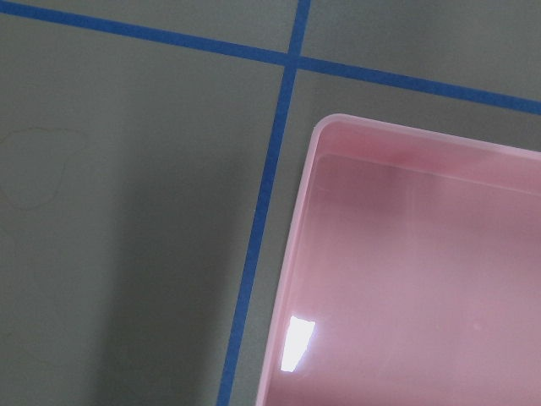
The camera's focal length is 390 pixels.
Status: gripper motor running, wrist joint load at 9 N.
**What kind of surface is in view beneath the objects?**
A grey surface with blue lines

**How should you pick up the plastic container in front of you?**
Grip it firmly by its raised rim and lift it evenly so it doesn't tip.

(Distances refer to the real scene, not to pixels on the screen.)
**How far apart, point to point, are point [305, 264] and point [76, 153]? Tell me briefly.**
Just about 208 mm.

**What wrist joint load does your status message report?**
9 N

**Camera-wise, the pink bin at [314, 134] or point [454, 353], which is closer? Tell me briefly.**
The pink bin at [314, 134], it seems.

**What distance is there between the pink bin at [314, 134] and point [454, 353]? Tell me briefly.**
Looks like 219 mm.

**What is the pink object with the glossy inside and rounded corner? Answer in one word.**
Bin

